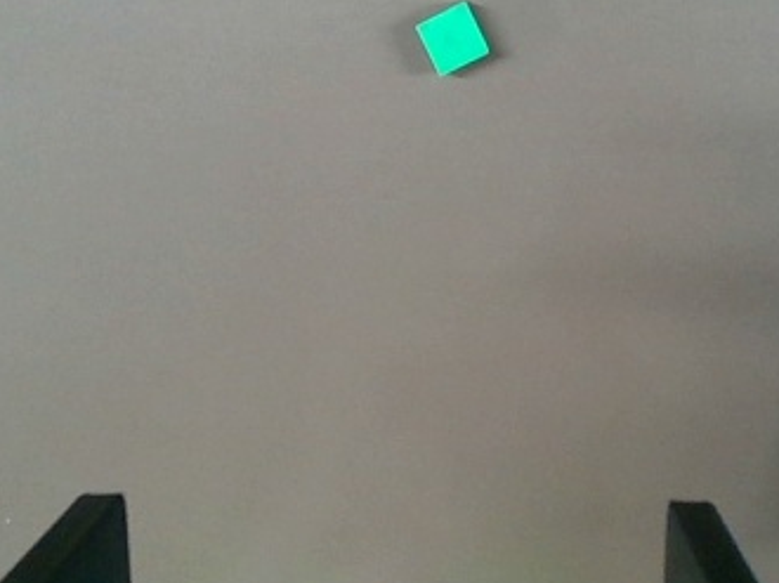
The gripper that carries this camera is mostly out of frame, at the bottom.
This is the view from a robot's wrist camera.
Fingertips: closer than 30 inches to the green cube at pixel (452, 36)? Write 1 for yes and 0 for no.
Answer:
1
